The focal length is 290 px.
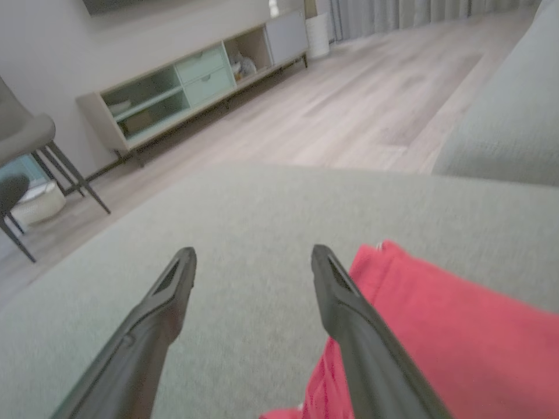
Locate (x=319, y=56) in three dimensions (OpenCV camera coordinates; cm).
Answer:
(39.2, -153.1, 305.8)

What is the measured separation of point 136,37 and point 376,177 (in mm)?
2229

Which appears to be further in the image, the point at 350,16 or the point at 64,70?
the point at 350,16

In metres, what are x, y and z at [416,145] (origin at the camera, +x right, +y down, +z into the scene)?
(0.500, -0.233, 1.127)

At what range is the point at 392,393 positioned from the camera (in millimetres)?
56

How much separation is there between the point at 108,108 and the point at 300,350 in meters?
1.992

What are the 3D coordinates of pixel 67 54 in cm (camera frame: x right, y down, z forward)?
(-127.5, -94.4, 165.6)

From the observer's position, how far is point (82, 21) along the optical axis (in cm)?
168.4

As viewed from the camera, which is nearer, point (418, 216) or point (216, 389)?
point (216, 389)

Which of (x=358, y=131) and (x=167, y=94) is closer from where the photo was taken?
(x=358, y=131)

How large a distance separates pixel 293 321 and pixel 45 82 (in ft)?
7.029

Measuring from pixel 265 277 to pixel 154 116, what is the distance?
2.089m

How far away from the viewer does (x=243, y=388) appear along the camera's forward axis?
0.167 metres

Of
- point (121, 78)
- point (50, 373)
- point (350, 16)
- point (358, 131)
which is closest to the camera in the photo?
point (50, 373)

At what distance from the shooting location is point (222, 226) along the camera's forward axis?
327 mm

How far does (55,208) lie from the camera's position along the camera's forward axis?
5.114ft

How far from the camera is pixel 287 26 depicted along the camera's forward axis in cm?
249.8

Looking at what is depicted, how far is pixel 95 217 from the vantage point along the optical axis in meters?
1.395

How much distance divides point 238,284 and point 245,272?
0.013 meters

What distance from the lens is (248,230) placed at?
0.304 meters

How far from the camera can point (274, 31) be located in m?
2.420

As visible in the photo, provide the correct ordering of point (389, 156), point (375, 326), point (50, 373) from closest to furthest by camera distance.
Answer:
point (375, 326) < point (50, 373) < point (389, 156)

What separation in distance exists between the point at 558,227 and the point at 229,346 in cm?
24.9
